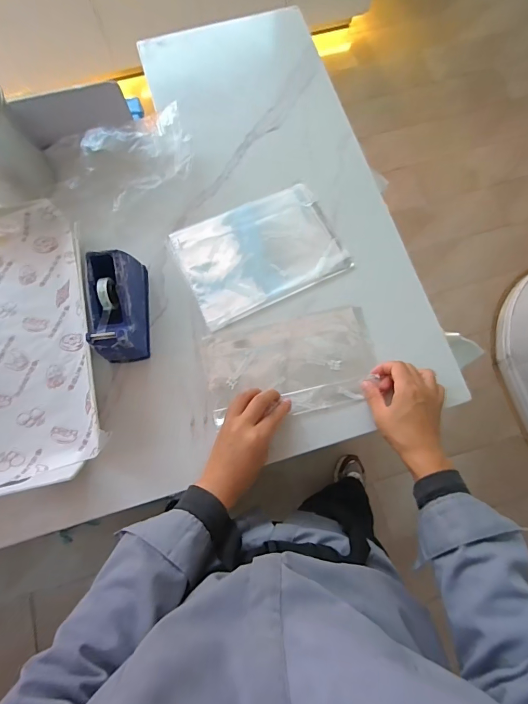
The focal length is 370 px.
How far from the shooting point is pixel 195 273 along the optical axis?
535mm

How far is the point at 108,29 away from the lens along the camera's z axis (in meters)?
1.333

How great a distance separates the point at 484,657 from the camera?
0.302 m

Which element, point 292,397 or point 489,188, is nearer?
point 292,397

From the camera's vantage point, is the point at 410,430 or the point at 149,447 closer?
the point at 410,430

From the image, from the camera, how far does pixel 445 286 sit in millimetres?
1672

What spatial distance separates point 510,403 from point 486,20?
6.386ft

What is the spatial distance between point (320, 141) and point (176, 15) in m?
1.365

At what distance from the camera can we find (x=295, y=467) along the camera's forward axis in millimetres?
1240

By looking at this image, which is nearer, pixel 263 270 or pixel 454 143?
pixel 263 270

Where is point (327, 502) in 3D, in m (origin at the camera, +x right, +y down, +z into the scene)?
(0.192, 0.457, 1.111)

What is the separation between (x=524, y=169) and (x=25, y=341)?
6.502 feet

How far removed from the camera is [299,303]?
52.1 centimetres

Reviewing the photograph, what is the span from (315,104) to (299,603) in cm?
68.8

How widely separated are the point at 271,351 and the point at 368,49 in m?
2.118

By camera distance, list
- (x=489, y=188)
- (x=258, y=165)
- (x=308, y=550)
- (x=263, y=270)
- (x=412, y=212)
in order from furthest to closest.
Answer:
(x=412, y=212), (x=489, y=188), (x=258, y=165), (x=263, y=270), (x=308, y=550)

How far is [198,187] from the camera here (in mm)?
569

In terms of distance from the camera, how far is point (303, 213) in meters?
0.563

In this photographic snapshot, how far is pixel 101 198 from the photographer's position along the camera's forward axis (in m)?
0.546

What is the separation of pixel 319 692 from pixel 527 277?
5.229ft

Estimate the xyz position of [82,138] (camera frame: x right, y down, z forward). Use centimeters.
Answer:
(-26.9, -31.5, 54.1)

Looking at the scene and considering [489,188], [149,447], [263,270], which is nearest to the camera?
[149,447]

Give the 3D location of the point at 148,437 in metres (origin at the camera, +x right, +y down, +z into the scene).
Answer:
(-0.150, 0.111, 0.477)
